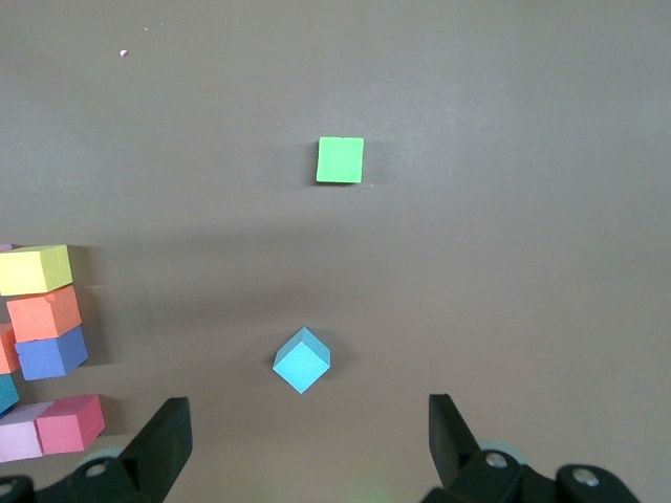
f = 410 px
The estimated depth of point (264,210) from the camera is 60.5 cm.
The Euclidean distance from point (175,320) to point (264,210) measures 22.4 cm.
Between point (516,77) and point (621,123), the distance is 17.3 cm.
The distance between the lens and point (175,320) is 63.3 cm.
In the depth comparison of point (549,472) and point (212,100), the closer one is point (212,100).
The distance of point (212,100) from point (549,472) is about 82.0 cm.
Point (621,123) lies at roughly 59.2 cm from the camera.
